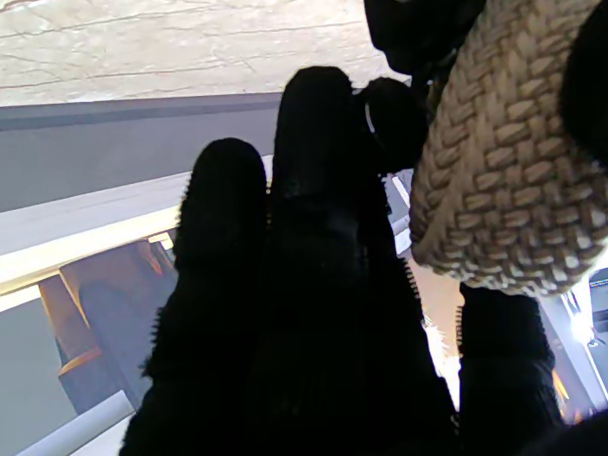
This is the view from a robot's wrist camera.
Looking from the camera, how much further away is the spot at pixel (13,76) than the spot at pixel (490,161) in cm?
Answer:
By about 27.9 centimeters.
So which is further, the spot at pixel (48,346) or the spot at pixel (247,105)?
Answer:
The spot at pixel (247,105) is deeper.
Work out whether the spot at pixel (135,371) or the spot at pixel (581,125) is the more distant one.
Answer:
The spot at pixel (135,371) is the more distant one.
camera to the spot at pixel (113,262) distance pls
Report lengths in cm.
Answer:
It's 41.7 centimeters away.
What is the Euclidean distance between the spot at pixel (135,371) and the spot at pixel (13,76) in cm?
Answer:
They're about 23.2 centimeters apart.
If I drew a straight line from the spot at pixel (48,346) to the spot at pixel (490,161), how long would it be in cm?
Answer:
About 35.9 centimeters, straight-line.
